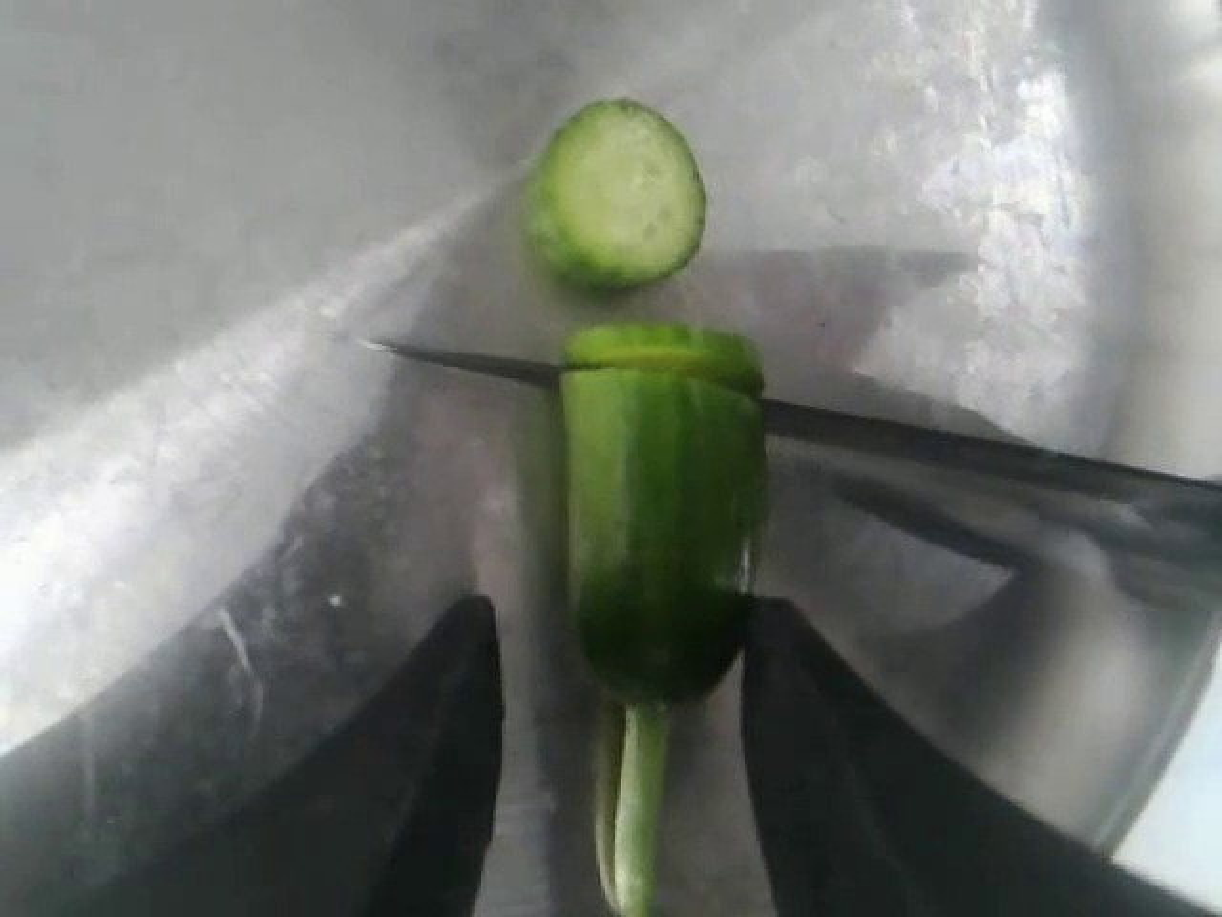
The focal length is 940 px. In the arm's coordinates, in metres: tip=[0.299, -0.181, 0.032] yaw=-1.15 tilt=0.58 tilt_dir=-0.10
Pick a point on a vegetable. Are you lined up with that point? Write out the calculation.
Vegetable: pixel (657, 533)
Spot straight below the gripper: (621, 667)
Gap right in the image ≈ 0.000 m
Gap up in the image ≈ 0.017 m
Image right, in the arm's axes = (cos(yaw), sin(yaw)) = (cos(-1.15), sin(-1.15)) = (0.408, -0.913)
Image up, in the arm's axes = (-sin(yaw), cos(yaw)) = (0.913, 0.408)
Move = gap right × image right + gap up × image up = 0.000 × (0.408, -0.913) + 0.017 × (0.913, 0.408) = (0.016, 0.007) m
Target = tip + move = (0.299, -0.181) + (0.016, 0.007) = (0.315, -0.174) m
Distance to move = √(0.016² + 0.007²) = 0.017 m
Lined up (within 0.02 m)? 0.017 < 0.02, so yes
